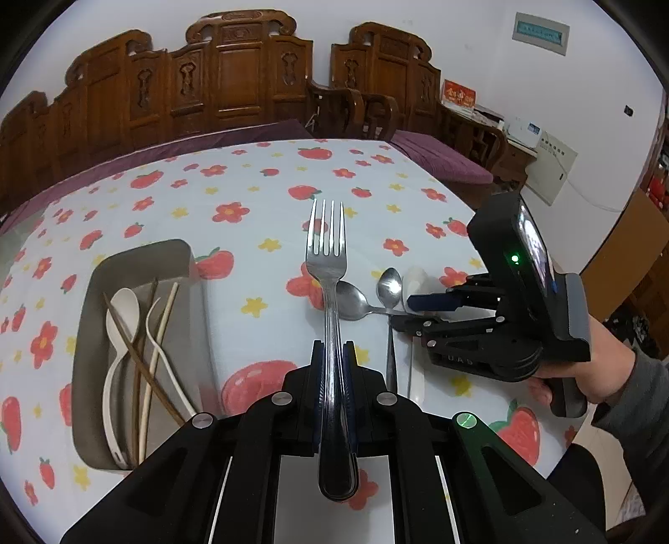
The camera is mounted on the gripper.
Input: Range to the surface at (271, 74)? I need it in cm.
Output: Roughly 87.8cm.
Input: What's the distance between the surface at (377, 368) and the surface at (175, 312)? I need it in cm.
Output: Roughly 20.7cm.
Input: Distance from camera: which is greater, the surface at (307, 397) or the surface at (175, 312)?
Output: The surface at (175, 312).
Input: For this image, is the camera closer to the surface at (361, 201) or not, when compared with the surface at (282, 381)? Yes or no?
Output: No.
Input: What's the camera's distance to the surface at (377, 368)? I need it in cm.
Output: Roughly 22.3cm.
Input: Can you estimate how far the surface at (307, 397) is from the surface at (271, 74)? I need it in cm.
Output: Roughly 132.4cm.
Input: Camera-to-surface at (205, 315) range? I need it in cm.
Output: Roughly 23.2cm.
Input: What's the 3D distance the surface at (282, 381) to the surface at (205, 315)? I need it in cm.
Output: Roughly 10.2cm.
